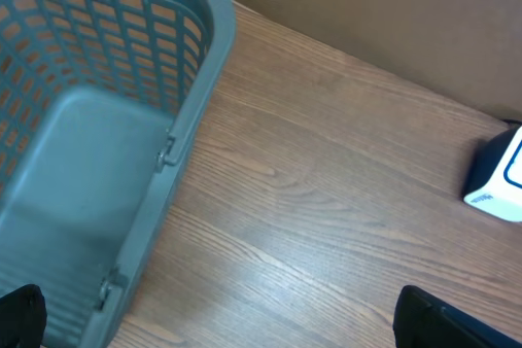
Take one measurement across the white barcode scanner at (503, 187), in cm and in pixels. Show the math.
Real span ≈ 12.9 cm
Edges: (503, 133), (503, 218)
Span in the image = 218 - 133 = 85 px
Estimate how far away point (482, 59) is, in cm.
48.5
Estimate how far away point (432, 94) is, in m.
0.568
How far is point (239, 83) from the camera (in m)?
0.570
